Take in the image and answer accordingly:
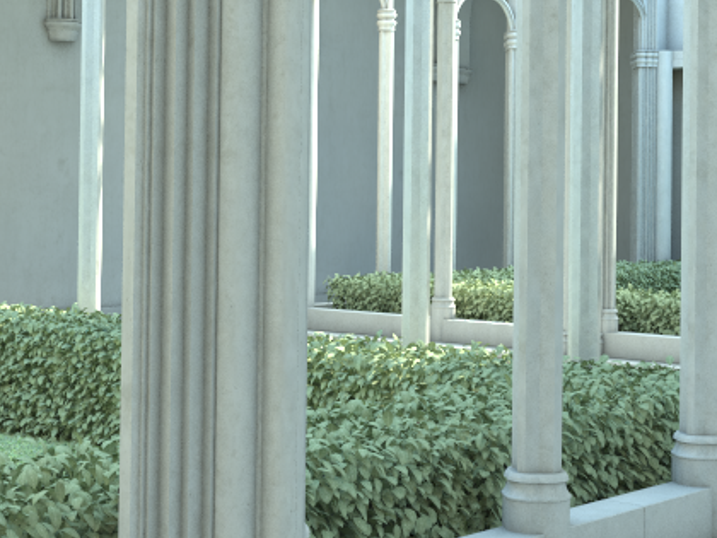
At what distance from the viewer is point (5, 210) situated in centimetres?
1904

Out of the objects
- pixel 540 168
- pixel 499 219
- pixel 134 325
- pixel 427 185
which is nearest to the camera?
pixel 134 325

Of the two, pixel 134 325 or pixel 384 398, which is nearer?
pixel 134 325

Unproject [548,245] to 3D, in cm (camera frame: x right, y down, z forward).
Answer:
(71, -9, 565)

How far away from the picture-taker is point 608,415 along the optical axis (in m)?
6.81

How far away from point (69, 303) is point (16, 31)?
360 cm

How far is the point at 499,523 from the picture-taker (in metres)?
6.14

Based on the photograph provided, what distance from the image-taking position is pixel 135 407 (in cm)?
421

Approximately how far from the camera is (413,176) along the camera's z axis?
9780 millimetres

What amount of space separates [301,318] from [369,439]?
1798 millimetres

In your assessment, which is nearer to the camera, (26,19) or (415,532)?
(415,532)

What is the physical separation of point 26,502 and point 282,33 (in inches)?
62.7

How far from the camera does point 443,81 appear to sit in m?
15.4

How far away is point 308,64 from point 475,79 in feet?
73.6

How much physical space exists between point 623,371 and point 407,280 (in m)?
1.96

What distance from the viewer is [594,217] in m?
8.96

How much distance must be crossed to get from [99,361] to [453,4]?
6.64 meters

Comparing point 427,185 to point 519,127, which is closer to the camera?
point 519,127

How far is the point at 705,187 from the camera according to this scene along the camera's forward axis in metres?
6.60

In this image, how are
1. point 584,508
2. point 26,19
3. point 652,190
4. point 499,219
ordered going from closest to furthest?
point 584,508, point 26,19, point 652,190, point 499,219

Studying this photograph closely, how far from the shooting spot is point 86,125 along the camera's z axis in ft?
39.1

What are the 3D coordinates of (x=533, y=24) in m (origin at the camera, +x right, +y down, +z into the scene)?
(0.65, -0.91, 5.60)

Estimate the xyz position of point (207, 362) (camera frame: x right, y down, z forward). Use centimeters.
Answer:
(-42, 26, 425)
